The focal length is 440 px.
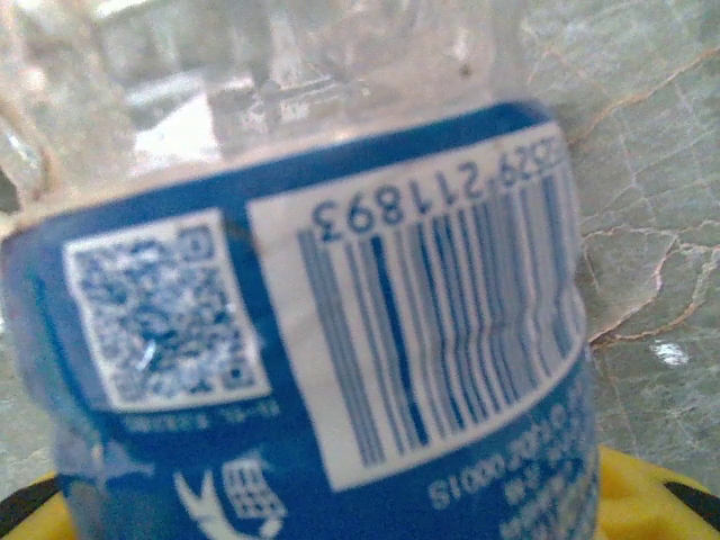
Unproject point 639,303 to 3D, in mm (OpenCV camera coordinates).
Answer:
(63, 8, 100)

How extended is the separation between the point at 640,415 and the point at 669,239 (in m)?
0.043

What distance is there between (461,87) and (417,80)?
11 mm

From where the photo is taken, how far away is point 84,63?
0.132 meters

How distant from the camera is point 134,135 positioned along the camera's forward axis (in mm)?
133

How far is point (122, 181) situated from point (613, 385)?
149mm

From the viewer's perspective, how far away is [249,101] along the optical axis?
0.393 ft

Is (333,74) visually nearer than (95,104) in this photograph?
Yes

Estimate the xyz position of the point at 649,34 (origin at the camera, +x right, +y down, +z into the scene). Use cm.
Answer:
(5.8, -4.7, 8.8)

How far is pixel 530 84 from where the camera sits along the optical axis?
96 mm

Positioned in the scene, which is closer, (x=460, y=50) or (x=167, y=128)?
(x=460, y=50)

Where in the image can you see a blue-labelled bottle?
[339,339]

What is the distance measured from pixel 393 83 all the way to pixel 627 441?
0.345 feet

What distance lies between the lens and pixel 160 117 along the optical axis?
12.9 centimetres

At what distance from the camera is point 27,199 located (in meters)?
0.151

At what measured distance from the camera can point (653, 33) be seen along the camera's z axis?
0.088 meters

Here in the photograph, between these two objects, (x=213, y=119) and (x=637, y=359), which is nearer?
(x=637, y=359)

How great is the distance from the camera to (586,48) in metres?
0.092
